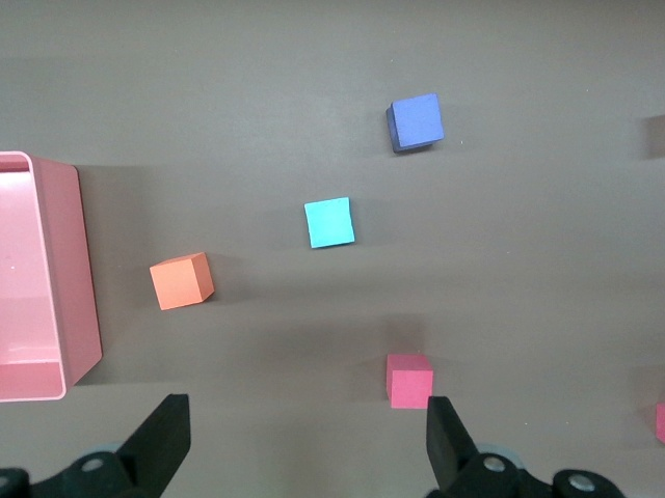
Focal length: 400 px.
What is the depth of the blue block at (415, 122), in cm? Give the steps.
Physical size ≈ 7.0 cm
Edge pixels: (388, 128), (440, 117)
Apparent size = √((440 - 388)² + (128 - 117)²) = 53 px
Distance from the camera = focal length · physical size / apparent size = 400 · 7.0 / 53 = 52.8 cm
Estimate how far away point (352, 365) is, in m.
0.631
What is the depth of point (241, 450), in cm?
65.3
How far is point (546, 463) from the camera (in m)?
0.660
